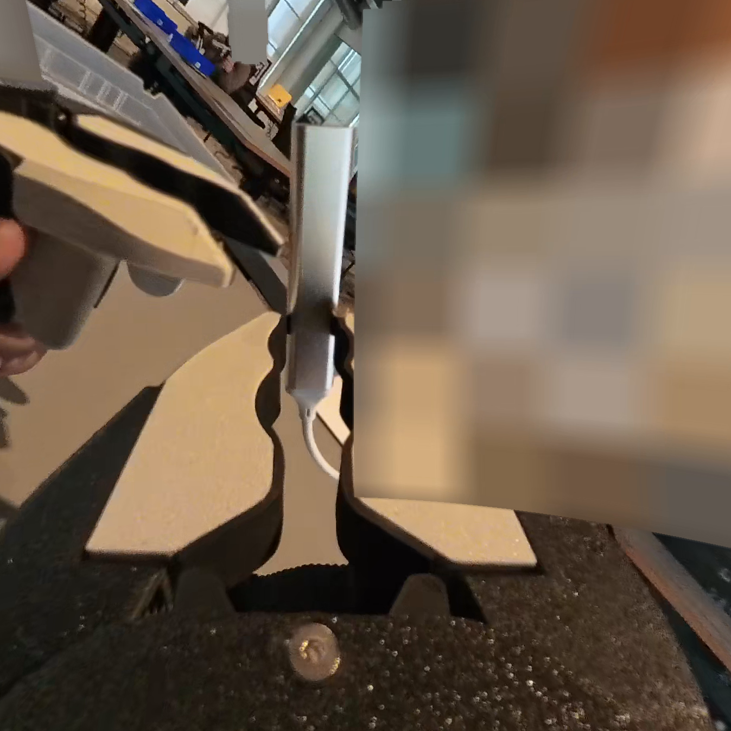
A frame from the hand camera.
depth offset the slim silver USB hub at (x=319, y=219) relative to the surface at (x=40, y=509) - 57 mm
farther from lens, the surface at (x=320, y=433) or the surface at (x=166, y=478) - the surface at (x=320, y=433)
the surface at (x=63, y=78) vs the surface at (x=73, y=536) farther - the surface at (x=63, y=78)
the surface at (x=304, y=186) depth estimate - 115 mm
